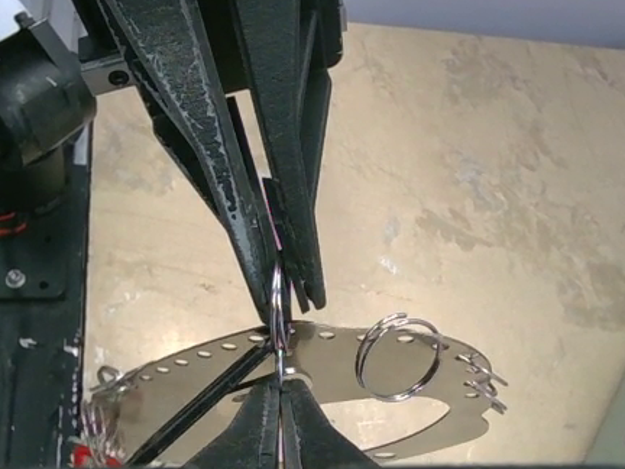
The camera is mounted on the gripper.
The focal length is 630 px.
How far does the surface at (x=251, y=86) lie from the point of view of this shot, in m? about 0.136 m
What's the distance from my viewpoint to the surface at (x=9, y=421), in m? about 0.397 m
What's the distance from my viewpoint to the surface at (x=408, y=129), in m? about 0.651 m
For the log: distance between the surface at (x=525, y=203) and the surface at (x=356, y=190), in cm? about 17.6 cm
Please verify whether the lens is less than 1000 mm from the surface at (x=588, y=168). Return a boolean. true
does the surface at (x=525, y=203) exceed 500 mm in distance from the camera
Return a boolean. true
